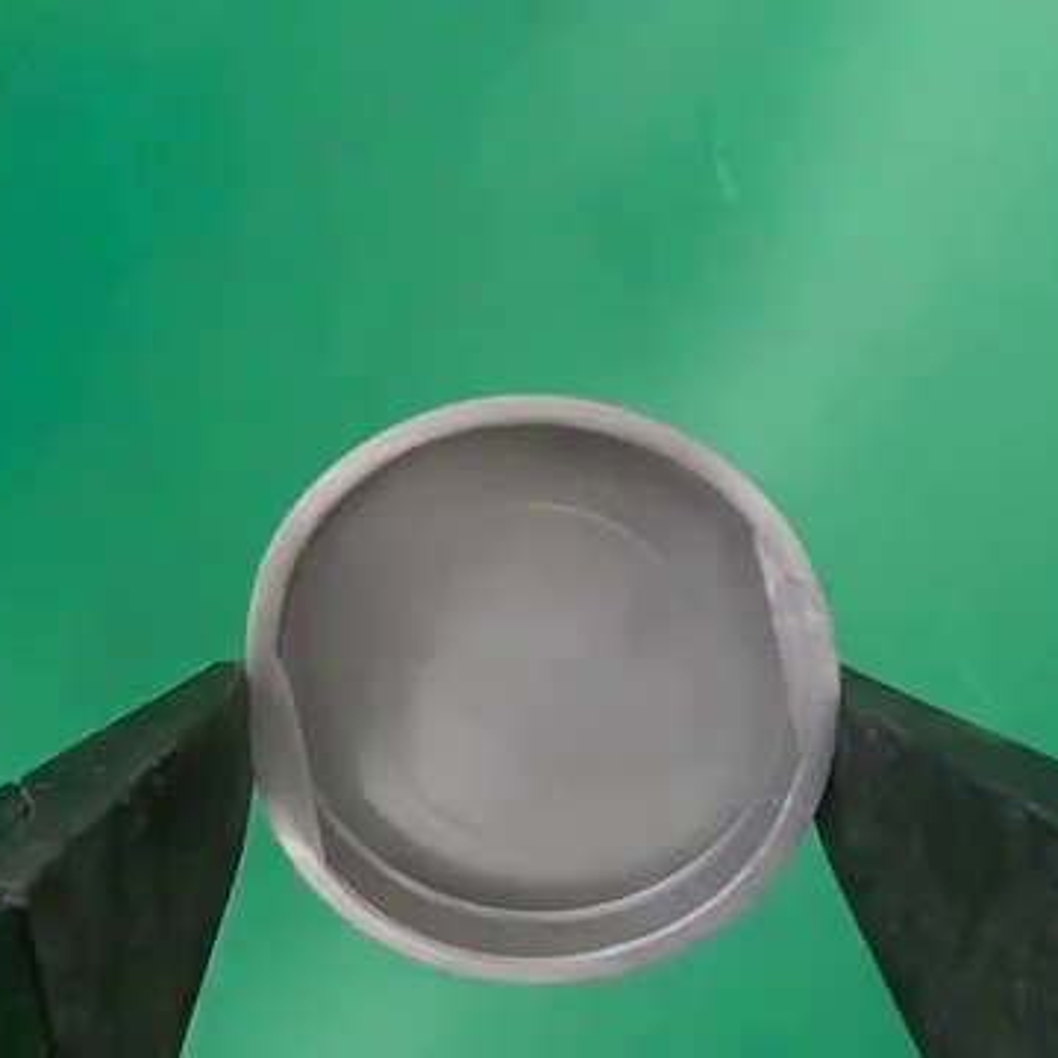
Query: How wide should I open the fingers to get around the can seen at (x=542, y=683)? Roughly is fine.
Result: ~61 mm
